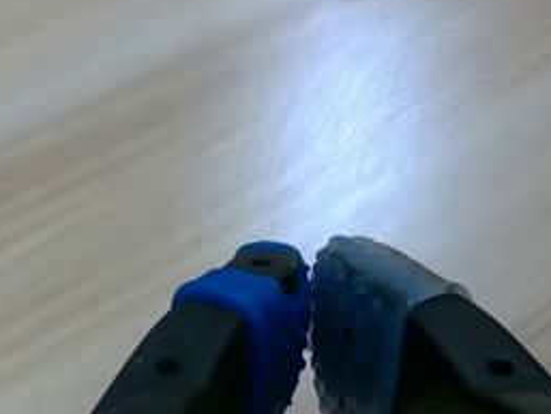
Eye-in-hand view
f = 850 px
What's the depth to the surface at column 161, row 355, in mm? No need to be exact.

88 mm.

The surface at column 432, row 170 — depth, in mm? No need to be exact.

295 mm.

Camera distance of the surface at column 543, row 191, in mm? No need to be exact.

292 mm.

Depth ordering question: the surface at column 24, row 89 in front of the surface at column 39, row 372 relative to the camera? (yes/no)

No.

